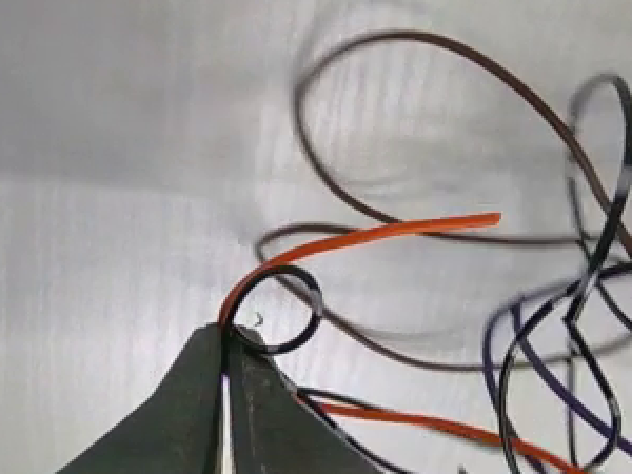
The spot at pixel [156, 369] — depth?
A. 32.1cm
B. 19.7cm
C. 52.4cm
B
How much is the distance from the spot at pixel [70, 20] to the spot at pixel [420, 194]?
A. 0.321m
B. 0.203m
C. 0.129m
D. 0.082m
D
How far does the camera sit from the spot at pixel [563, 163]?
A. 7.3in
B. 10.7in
A
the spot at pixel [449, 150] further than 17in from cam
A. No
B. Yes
A
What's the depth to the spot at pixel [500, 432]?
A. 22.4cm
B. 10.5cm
A
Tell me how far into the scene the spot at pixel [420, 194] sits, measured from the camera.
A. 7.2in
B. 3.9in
A
